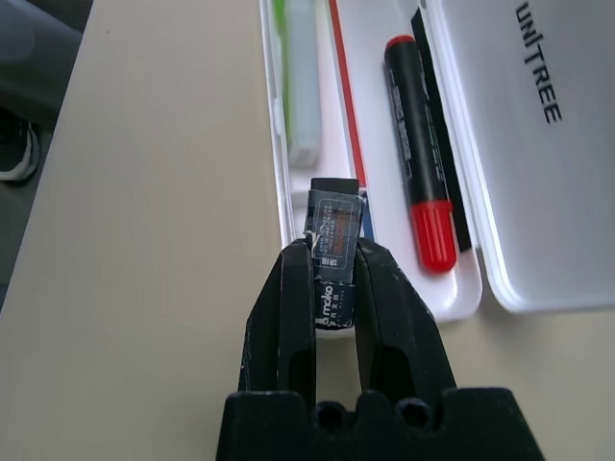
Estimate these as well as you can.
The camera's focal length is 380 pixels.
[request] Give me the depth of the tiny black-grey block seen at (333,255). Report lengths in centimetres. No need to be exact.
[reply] 11 cm
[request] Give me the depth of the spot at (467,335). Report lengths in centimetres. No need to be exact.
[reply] 18 cm
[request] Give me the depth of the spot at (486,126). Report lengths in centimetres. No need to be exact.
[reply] 17 cm
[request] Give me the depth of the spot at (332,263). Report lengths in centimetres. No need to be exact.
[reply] 11 cm
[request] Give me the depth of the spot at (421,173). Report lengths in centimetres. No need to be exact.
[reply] 18 cm
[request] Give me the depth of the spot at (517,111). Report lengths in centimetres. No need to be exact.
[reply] 16 cm
